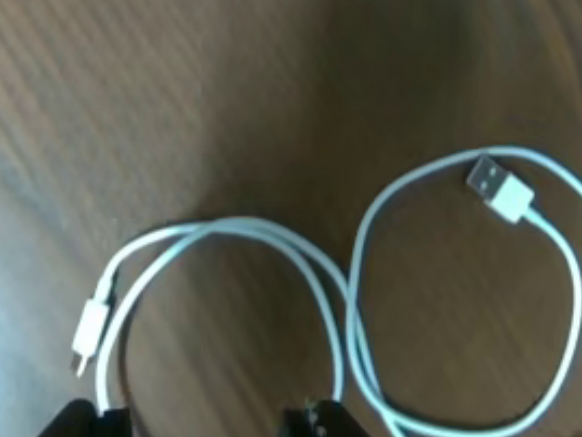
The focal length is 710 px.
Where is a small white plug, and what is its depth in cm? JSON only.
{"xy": [496, 184], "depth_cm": 25.6}
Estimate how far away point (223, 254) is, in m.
0.242
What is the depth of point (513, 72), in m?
0.262
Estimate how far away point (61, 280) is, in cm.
23.2
